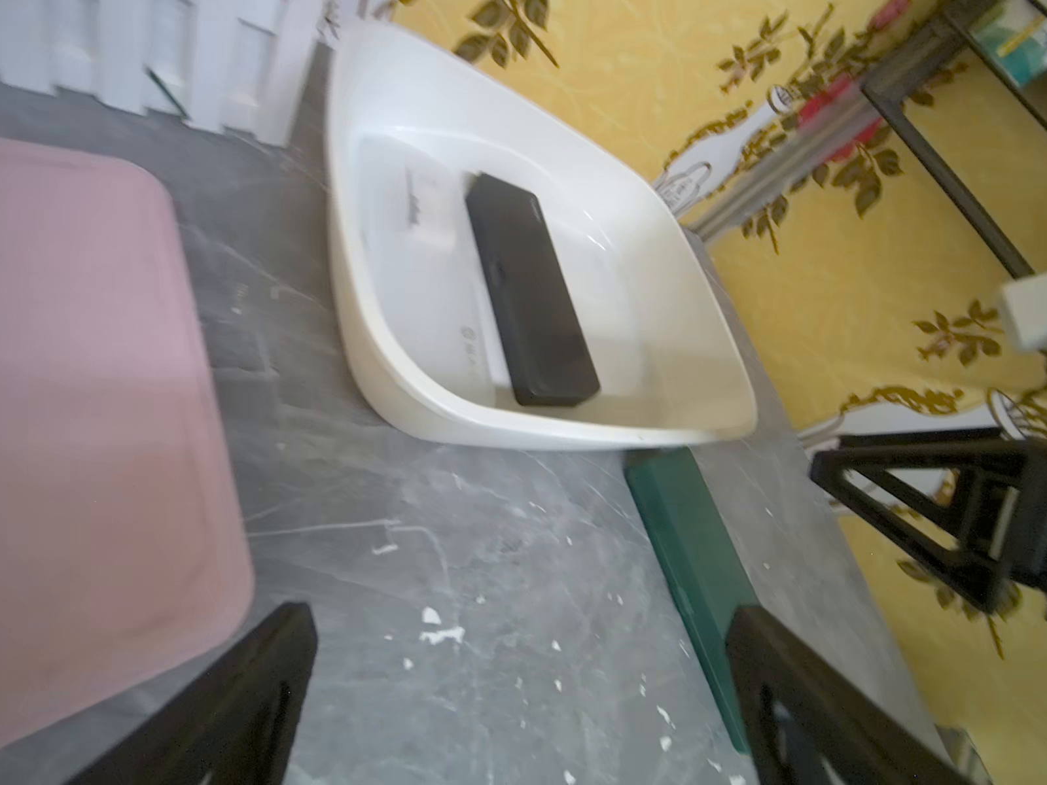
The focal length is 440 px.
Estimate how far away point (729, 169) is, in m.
0.704
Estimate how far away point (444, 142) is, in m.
0.369
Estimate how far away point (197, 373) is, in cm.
18.0
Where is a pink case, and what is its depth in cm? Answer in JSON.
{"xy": [67, 565], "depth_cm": 13.6}
